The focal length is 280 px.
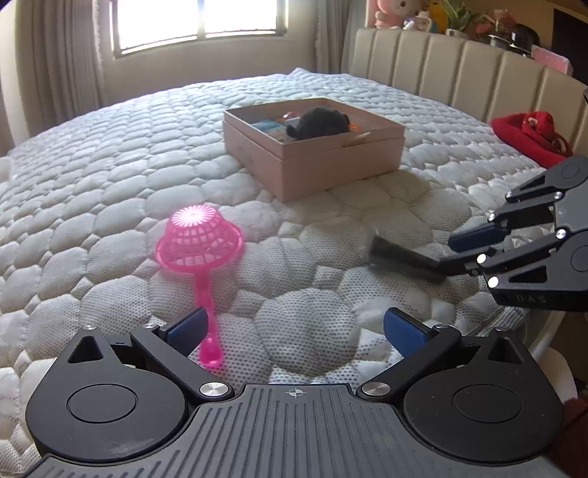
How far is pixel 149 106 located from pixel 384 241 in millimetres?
929

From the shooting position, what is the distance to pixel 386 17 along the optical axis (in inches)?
43.07

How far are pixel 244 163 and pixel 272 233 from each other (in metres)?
0.151

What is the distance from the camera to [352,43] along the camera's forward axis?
1712 millimetres

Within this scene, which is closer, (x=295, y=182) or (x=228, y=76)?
(x=295, y=182)

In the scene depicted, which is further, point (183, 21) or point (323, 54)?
point (323, 54)

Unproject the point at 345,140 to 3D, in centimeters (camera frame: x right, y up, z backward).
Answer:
(5.7, 11.5, -29.1)

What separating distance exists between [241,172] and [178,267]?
0.188 meters

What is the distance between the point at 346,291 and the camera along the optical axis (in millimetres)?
202

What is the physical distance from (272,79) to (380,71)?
0.583m

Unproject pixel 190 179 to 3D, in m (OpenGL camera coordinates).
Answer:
(-0.139, 0.083, -0.343)

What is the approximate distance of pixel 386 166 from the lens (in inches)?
13.90

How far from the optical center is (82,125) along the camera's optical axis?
71.1 cm

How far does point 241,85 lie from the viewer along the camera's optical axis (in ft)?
3.124

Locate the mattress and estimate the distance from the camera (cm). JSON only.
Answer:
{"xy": [92, 205], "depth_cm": 29.6}

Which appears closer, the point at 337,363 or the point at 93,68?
the point at 337,363

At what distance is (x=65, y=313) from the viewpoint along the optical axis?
0.170 m

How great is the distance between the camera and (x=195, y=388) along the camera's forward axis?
0.201ft
